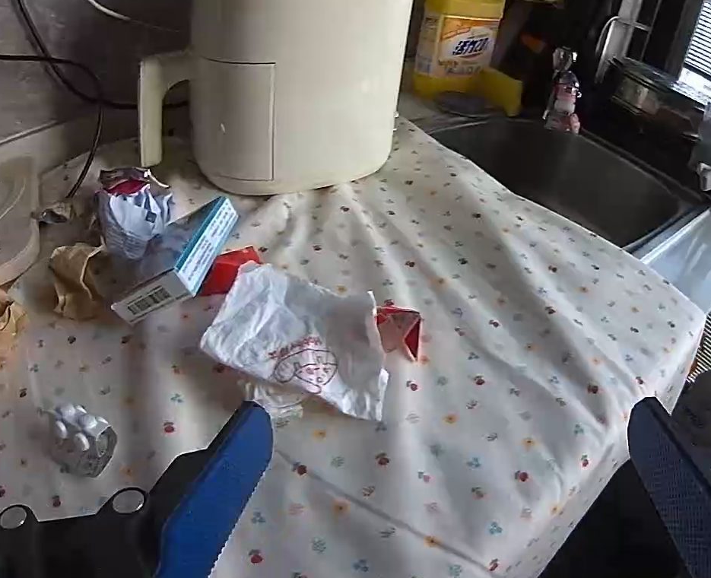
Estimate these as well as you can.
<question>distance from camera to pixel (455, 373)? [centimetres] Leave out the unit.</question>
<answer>30</answer>
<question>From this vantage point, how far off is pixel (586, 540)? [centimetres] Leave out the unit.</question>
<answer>101</answer>
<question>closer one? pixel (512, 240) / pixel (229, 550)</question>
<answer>pixel (229, 550)</answer>
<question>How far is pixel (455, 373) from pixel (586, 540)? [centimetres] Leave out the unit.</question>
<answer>108</answer>
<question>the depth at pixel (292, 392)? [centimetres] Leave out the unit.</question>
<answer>26</answer>
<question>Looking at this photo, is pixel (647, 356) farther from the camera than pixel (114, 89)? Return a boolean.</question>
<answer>false</answer>
